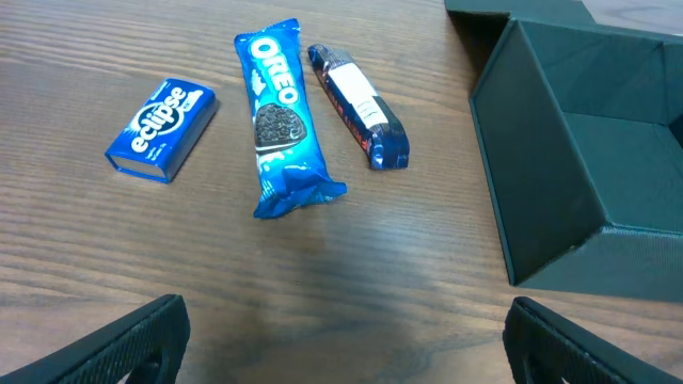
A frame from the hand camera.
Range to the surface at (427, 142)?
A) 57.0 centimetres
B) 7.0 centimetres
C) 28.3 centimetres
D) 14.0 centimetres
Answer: C)
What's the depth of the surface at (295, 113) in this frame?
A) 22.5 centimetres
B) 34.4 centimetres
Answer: A)
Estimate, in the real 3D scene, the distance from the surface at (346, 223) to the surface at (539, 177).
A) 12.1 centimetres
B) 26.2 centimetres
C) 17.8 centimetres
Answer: A)
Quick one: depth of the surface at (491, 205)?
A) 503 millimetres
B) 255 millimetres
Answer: B)
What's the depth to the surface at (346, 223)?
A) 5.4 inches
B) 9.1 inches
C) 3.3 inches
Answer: B)
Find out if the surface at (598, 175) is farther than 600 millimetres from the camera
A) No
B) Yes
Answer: A)
